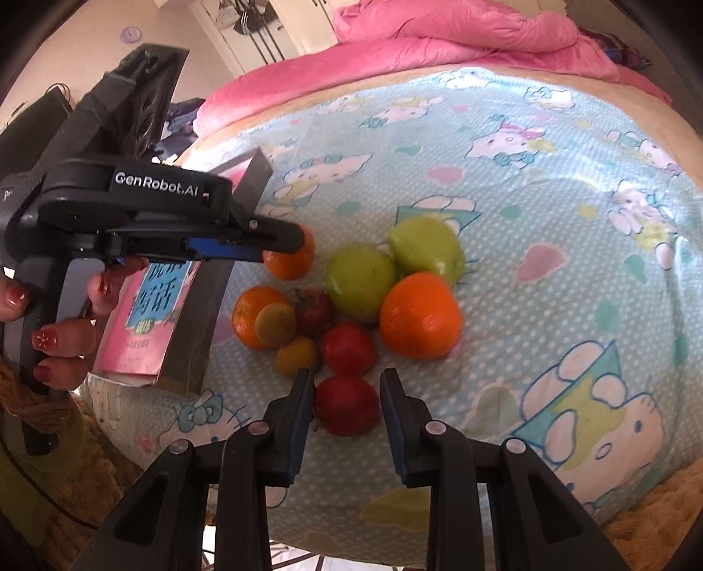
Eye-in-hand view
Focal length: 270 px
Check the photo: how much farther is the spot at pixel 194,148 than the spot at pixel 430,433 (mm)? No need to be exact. 598mm
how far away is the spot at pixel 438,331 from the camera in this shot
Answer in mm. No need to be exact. 116mm
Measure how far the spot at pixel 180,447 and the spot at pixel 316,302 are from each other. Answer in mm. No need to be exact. 109mm
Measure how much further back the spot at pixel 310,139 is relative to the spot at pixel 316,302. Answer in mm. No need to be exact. 175mm
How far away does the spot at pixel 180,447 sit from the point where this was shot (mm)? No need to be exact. 62mm
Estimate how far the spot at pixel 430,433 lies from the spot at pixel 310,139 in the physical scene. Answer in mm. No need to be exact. 387mm
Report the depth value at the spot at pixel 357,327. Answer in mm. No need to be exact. 143mm
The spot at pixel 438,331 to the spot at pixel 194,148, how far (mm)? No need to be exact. 949mm
